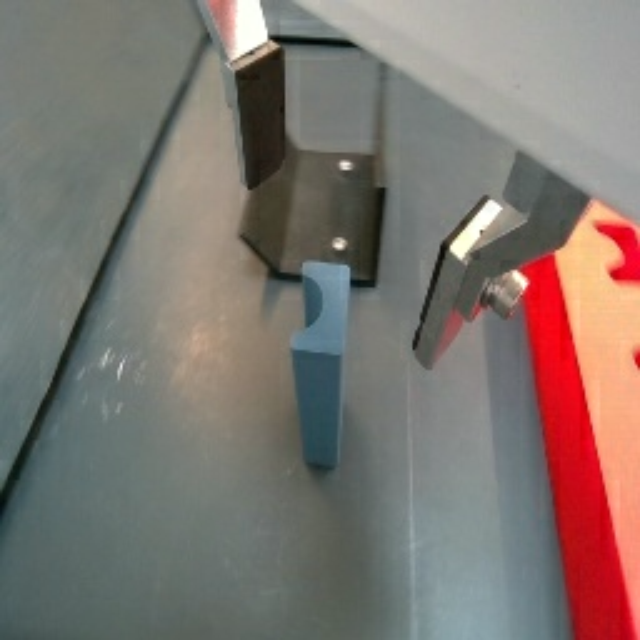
which farther the surface at column 298, row 328 or the surface at column 608, row 498 - the surface at column 298, row 328
depth order the surface at column 313, row 83 vs the surface at column 243, row 468 - farther - the surface at column 313, row 83
shallower of the surface at column 268, row 463 and the surface at column 318, row 93 - the surface at column 268, row 463
